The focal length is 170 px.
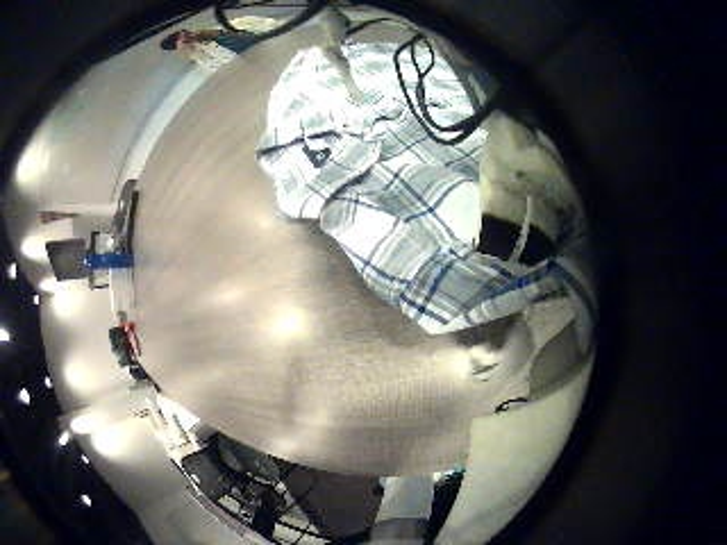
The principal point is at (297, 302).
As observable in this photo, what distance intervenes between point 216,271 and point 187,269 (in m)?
0.10

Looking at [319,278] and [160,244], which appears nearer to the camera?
[319,278]

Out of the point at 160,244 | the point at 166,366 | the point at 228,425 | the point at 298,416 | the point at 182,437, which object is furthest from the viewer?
the point at 182,437

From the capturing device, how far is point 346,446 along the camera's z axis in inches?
6.37

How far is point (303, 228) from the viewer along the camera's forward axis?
0.16 metres

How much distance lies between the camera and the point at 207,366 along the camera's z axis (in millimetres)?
281

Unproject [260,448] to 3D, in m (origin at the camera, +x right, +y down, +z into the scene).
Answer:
(-0.066, 0.269, 0.246)

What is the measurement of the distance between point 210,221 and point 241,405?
299 millimetres

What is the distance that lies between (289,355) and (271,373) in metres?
0.04

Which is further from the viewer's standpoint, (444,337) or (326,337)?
(326,337)

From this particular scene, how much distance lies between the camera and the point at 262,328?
20.0 cm

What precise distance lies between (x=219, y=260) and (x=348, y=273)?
7.08 inches

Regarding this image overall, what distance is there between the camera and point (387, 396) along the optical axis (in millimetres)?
136

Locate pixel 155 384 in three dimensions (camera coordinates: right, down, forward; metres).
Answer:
(-3.240, 1.916, 2.948)

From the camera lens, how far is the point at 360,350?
14.6 centimetres

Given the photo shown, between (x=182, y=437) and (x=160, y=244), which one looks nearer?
(x=160, y=244)

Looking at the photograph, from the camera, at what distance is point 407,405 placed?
0.414 feet

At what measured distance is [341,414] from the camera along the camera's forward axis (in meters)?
0.16

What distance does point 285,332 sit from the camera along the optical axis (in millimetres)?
184

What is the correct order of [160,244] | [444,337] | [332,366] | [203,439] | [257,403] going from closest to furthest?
1. [444,337]
2. [332,366]
3. [257,403]
4. [160,244]
5. [203,439]

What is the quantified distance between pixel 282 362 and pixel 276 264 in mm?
111

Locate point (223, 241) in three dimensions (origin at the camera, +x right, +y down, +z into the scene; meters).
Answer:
(-0.100, -0.084, 0.218)

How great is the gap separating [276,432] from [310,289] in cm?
22.1
